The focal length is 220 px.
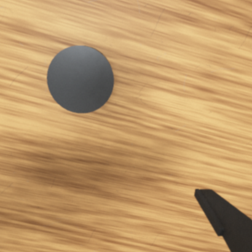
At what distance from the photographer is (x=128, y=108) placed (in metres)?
0.22

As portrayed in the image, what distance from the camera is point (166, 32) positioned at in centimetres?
19.7

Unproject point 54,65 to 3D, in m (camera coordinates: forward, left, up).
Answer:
(0.172, 0.057, 0.048)

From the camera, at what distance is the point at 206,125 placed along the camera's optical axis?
0.761 ft

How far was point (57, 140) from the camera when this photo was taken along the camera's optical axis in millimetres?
222

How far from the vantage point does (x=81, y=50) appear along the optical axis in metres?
0.17

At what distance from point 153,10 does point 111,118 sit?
3.99 inches

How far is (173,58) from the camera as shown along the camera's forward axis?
20.6 centimetres

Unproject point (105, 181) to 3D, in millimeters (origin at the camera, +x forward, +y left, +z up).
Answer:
(244, 23, -63)

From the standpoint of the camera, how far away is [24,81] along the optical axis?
0.20 metres

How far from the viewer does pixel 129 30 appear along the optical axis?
0.19 meters

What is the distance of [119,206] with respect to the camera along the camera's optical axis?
10.13 inches

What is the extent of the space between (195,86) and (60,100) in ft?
0.42

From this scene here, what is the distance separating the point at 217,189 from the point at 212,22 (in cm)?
17.6

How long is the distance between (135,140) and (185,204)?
0.342ft

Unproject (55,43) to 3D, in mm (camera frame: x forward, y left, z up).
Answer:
(191, 62, 73)
